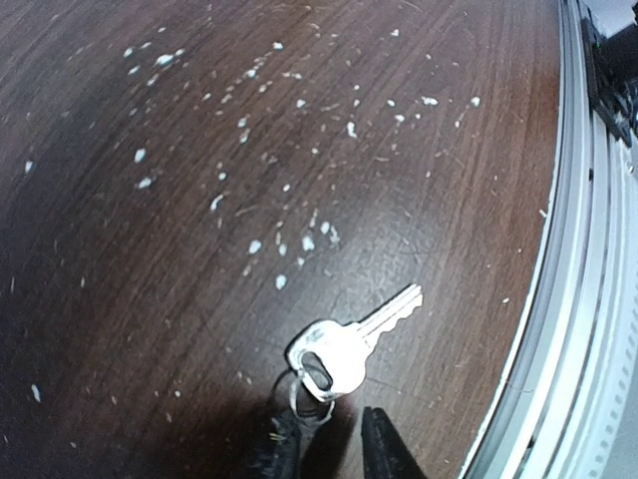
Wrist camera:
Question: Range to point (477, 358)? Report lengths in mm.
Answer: The camera is 122 mm from point (477, 358).

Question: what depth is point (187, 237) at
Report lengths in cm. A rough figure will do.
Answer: It's about 9 cm away.

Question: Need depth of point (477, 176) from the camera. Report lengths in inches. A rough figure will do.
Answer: It's about 5 in away.

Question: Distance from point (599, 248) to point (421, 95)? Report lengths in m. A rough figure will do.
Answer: Roughly 0.16 m.

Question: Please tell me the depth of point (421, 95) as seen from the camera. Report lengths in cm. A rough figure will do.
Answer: I'd estimate 14 cm.

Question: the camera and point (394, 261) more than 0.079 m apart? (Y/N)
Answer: Y

